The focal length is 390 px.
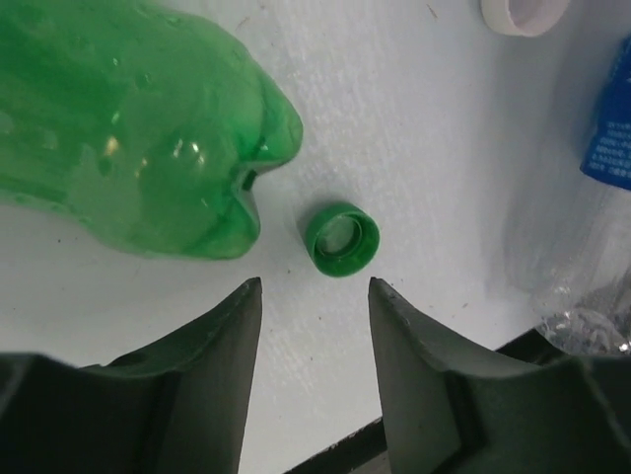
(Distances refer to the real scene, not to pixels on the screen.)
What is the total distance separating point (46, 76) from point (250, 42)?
7.5 centimetres

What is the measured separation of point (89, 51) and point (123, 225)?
3.4cm

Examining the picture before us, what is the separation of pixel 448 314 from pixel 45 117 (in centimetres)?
20.8

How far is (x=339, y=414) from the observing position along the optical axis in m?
0.228

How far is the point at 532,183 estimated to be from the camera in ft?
0.653

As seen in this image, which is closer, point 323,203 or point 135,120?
point 135,120

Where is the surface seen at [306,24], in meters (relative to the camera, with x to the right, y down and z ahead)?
(-0.004, -0.072, 0.128)

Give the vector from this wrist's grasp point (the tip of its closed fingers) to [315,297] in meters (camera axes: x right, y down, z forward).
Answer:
(0.000, 0.009, 0.033)

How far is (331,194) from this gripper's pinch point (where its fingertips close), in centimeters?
3.9

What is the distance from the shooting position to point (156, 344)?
0.086 metres

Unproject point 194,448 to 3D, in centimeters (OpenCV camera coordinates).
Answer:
(-2.3, 3.9, 7.1)

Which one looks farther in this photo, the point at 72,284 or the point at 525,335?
the point at 525,335

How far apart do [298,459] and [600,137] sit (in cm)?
23.7

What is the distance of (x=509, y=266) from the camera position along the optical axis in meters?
0.222

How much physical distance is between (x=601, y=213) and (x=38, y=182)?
27.4 centimetres

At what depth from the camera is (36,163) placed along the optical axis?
70mm

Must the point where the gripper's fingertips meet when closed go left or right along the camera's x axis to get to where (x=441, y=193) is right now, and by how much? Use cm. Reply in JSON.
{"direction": "right", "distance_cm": 5.9}

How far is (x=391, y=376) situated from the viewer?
10.3 centimetres

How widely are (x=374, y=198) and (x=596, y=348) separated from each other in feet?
0.508

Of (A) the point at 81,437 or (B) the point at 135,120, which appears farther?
(B) the point at 135,120

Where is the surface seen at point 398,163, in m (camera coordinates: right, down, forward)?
(0.034, -0.033, 0.165)

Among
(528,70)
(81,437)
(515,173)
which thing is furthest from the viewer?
(515,173)

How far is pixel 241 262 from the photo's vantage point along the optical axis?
0.524ft

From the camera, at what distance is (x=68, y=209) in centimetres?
7.9

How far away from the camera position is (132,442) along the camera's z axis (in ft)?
0.177

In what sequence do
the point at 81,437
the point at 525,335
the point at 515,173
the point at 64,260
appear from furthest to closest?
the point at 525,335 → the point at 515,173 → the point at 64,260 → the point at 81,437

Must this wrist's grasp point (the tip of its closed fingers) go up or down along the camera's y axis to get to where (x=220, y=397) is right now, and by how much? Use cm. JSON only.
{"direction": "down", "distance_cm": 1.9}
